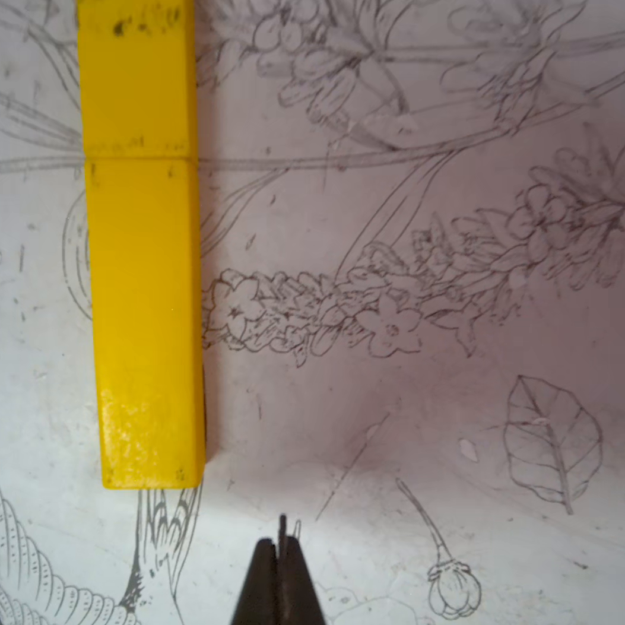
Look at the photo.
| the yellow wooden bar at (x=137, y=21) along-axis offset from the fingertips (millimetres) | 71 |
| the yellow wooden bar offset left or right of the fingertips (millimetres) | 40 to the left |
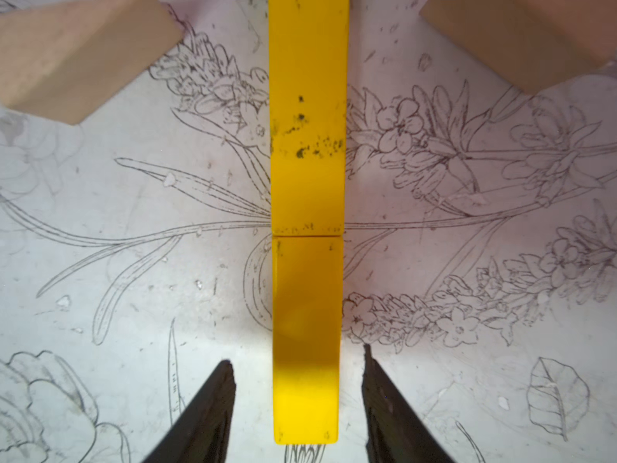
| the yellow wooden bar at (x=307, y=21) along-axis offset from the fingertips (millimetres) | 55 |
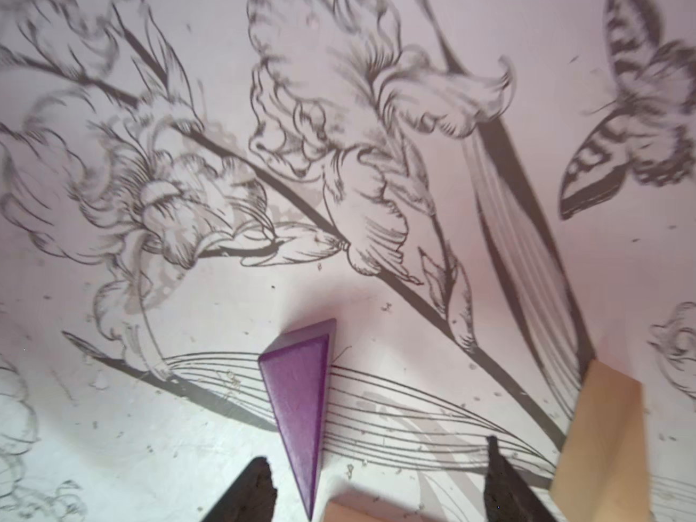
| the printed butterfly along-axis offset from the fingertips (millimetres) | 106 |
